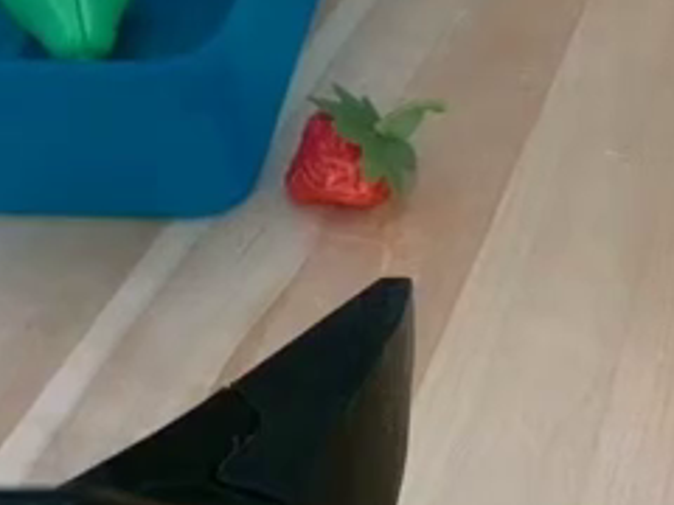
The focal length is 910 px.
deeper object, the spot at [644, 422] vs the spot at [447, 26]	The spot at [447, 26]
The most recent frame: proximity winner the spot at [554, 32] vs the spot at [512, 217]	The spot at [512, 217]
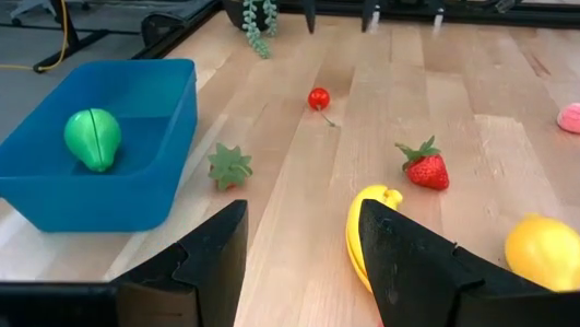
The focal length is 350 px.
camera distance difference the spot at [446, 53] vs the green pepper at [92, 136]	0.222 meters
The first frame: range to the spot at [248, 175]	0.283 meters
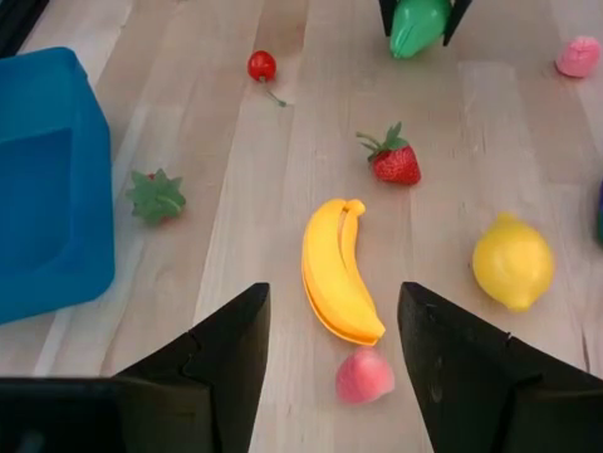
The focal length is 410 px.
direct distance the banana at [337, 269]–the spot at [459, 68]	0.235 meters
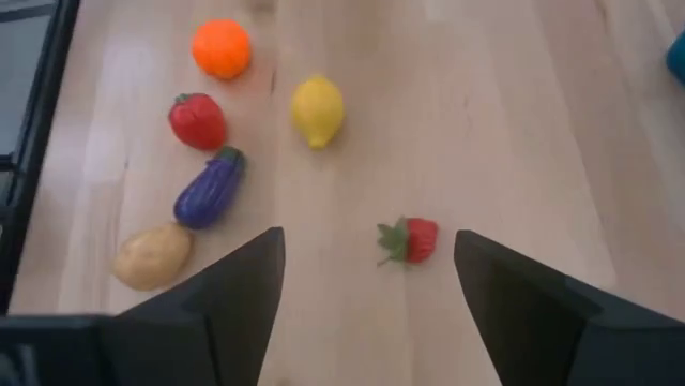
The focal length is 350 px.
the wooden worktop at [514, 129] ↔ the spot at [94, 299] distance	0.363 meters
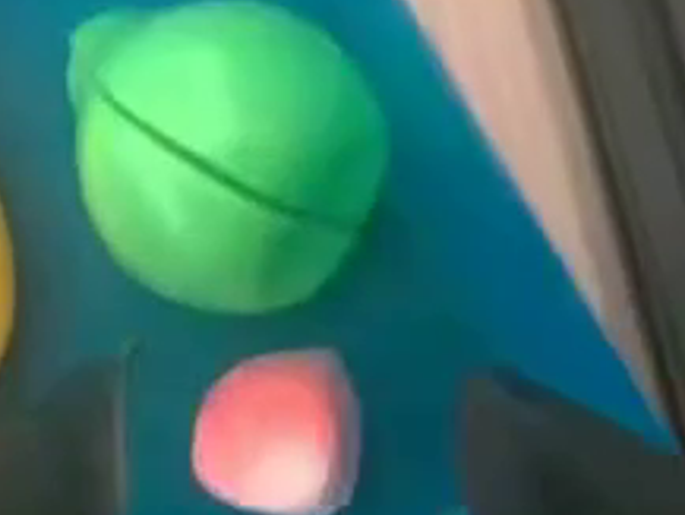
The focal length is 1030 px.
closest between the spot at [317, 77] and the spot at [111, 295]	The spot at [317, 77]
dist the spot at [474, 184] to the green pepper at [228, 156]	0.035 meters
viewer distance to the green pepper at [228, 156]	0.149 meters
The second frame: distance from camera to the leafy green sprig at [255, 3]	0.555 meters
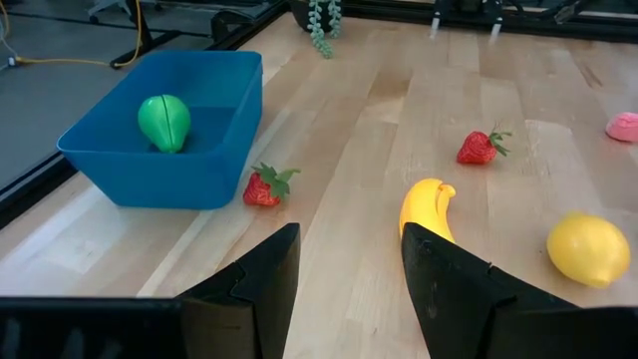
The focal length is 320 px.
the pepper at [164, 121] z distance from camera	0.309 meters
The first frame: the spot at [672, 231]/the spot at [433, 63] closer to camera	The spot at [672, 231]
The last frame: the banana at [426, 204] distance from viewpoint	0.236 meters
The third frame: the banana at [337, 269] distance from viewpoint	0.237 meters
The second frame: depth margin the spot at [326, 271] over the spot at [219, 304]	0.175 meters
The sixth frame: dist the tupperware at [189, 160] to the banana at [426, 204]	0.173 meters
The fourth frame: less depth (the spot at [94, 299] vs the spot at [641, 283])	The spot at [641, 283]
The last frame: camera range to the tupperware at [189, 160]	0.227 meters
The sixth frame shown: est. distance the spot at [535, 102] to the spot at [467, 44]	0.195 meters
